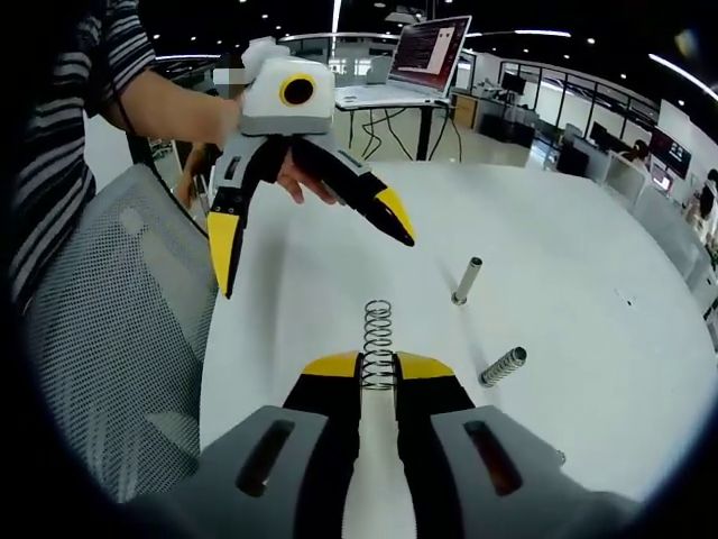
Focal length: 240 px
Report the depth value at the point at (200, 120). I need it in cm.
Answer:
16.6
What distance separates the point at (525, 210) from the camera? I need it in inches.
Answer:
16.8
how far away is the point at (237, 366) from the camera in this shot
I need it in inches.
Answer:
6.9
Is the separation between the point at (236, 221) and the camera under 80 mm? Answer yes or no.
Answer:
no
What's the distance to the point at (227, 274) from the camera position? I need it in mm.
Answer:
113
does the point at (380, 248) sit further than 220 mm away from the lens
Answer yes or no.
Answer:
yes
